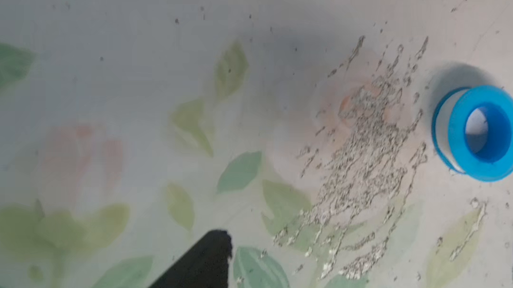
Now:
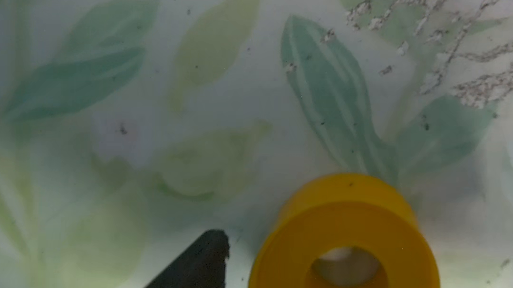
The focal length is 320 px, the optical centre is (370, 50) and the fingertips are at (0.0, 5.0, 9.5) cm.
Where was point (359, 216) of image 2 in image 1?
out of view
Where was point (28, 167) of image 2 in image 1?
out of view
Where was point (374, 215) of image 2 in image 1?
out of view
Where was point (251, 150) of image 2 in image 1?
out of view
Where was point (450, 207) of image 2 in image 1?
out of view
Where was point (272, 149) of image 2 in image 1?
out of view
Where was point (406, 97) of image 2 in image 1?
[313, 282]
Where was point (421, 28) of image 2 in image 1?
[318, 237]
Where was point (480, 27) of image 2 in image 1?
[352, 229]
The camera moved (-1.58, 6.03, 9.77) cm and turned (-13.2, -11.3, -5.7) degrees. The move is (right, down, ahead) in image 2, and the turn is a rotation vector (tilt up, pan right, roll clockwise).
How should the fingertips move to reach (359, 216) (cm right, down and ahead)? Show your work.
Same point in image 1: out of view, so can't triangulate
Estimated depth ≈ 9.0 cm
Right of the camera ≈ -0.3 cm
Down from the camera ≈ 4.3 cm
From the fingertips = (right, down, depth) - fingertips = (-0.3, 4.3, 9.0) - (0.0, 5.0, 9.5) = (-0.3, -0.7, -0.5) cm
Between the fingers? yes
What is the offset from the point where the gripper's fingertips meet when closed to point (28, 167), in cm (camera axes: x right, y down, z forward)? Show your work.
Same point in image 1: out of view, so can't triangulate
Estimated depth ≈ 10.0 cm
Right of the camera ≈ -10.7 cm
Down from the camera ≈ 3.4 cm
From the fingertips = (right, down, depth) - fingertips = (-10.7, 3.4, 10.0) - (0.0, 5.0, 9.5) = (-10.7, -1.6, 0.5) cm
Between the fingers? no
